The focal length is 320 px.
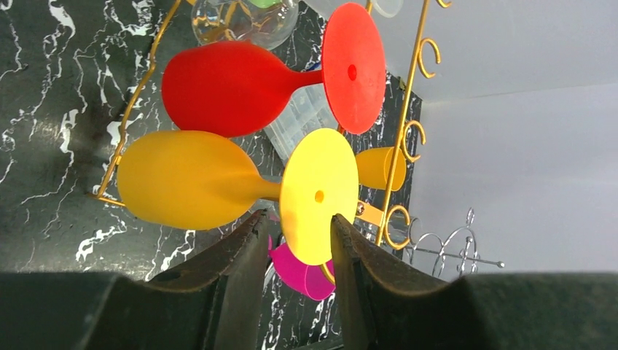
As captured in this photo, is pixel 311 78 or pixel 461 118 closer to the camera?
pixel 311 78

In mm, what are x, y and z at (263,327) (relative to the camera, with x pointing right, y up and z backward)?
(-76, -282, -594)

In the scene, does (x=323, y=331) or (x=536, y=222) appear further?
(x=536, y=222)

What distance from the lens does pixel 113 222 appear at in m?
0.40

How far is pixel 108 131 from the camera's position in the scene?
0.39 meters

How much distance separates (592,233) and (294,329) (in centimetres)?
71.1

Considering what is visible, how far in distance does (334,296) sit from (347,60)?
0.66m

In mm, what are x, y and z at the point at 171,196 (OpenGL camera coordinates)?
(-90, -13, -215)

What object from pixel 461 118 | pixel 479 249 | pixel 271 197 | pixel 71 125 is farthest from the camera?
pixel 461 118

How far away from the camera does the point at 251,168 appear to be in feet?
0.72

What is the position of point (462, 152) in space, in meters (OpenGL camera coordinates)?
(0.481, 0.079, -0.948)

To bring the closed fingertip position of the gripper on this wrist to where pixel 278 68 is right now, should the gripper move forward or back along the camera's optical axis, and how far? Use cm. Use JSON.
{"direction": "forward", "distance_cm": 7.8}

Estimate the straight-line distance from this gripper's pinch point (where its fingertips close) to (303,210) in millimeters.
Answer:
17

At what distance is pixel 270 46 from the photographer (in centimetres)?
28.2

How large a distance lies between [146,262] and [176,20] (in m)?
0.34

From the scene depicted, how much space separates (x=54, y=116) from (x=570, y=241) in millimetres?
1019

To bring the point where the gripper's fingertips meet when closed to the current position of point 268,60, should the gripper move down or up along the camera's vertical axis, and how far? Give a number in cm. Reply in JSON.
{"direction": "up", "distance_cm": 10.4}

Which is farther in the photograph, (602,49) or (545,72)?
(545,72)

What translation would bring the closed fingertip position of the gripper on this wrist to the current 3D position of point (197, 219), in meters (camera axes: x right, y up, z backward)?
(-0.072, -0.012, -0.073)

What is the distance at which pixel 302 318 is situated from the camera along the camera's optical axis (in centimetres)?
67.3

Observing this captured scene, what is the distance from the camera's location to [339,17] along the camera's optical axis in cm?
17.1

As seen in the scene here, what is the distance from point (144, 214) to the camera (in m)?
0.24

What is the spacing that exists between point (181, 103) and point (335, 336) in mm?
694

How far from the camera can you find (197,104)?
0.815ft

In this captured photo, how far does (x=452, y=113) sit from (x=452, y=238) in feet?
1.28

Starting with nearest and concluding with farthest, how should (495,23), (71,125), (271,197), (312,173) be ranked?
(312,173), (271,197), (71,125), (495,23)

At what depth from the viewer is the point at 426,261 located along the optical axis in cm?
95.9
